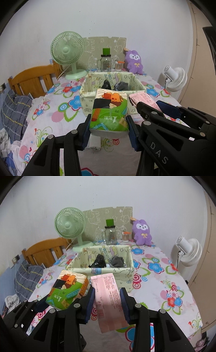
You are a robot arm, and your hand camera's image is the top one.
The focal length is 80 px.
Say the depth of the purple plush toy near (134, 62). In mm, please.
579mm
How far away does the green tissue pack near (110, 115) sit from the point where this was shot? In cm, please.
10.1cm
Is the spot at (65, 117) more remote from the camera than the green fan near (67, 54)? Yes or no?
no
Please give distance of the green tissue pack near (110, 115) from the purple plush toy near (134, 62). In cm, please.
58.3cm
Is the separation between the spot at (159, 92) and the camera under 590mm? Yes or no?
yes
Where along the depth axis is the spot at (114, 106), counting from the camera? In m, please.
0.111m
